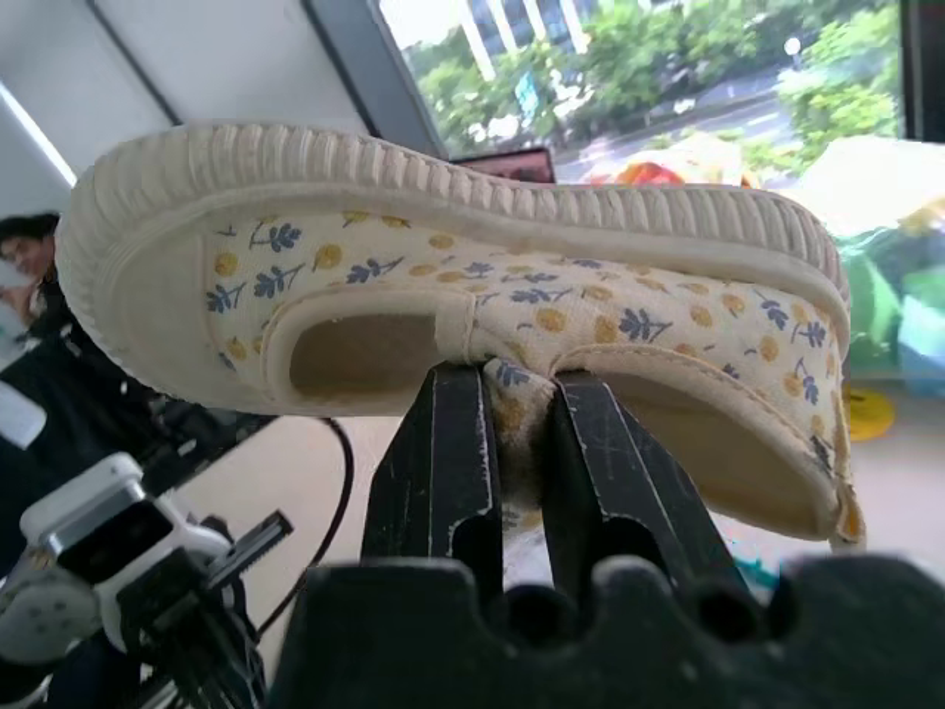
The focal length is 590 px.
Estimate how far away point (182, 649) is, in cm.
25.8
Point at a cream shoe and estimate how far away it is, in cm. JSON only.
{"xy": [442, 279], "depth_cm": 11.1}
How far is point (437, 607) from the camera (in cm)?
5.4
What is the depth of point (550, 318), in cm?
9.5
